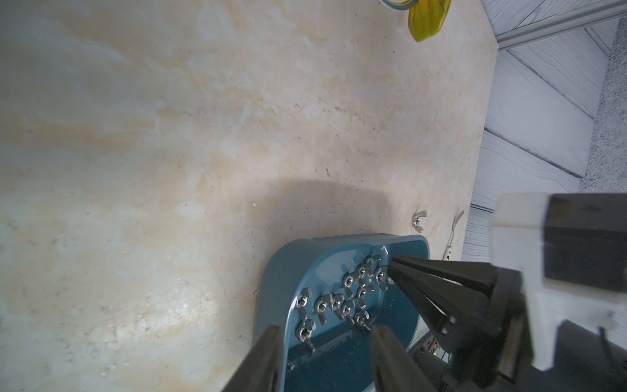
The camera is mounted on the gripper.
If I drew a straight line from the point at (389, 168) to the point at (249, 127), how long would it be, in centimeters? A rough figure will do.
22

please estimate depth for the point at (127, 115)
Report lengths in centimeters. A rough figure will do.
13

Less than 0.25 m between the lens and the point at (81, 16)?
Yes.

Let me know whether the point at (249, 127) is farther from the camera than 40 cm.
No.

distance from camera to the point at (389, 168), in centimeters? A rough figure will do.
32

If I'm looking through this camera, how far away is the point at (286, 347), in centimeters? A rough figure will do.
15

